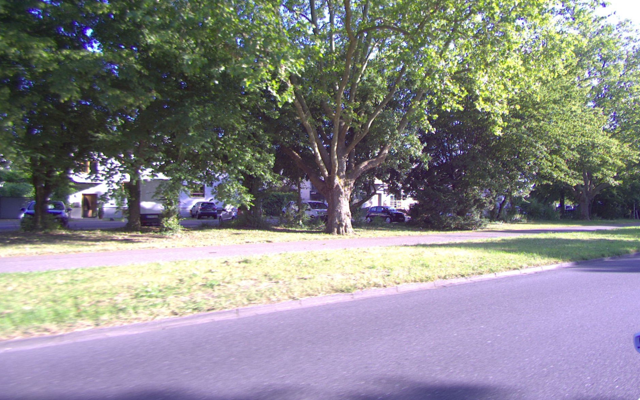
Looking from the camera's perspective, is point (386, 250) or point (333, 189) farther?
point (333, 189)

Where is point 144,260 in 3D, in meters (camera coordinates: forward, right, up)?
(7.44, -3.86, -1.28)

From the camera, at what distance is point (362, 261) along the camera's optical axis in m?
7.48

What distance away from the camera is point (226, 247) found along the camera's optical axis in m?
9.90

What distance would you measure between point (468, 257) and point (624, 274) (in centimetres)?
330

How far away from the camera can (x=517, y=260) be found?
866 cm

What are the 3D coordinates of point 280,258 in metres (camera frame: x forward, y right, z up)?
(7.76, -0.91, -1.30)

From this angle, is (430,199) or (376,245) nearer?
(376,245)

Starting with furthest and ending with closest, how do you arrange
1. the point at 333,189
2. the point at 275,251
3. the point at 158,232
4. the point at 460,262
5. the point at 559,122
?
the point at 559,122 → the point at 333,189 → the point at 158,232 → the point at 275,251 → the point at 460,262

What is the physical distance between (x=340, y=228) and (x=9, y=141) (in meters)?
12.8

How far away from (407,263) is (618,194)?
57135mm

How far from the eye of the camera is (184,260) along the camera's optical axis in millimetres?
7552

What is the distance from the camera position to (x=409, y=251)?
9100 millimetres

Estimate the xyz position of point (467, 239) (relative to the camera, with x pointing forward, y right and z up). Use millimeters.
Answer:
(12426, 5503, -1410)

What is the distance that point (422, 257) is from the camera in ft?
26.8

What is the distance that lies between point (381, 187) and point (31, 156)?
142 ft

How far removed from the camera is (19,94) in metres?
11.6

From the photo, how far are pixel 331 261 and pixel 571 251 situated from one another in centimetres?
797

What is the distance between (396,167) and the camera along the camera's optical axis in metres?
21.8

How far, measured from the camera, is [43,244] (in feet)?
32.9

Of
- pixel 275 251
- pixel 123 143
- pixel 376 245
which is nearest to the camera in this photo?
pixel 275 251

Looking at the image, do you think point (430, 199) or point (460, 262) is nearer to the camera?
point (460, 262)

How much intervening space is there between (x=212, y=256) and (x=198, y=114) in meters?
4.79
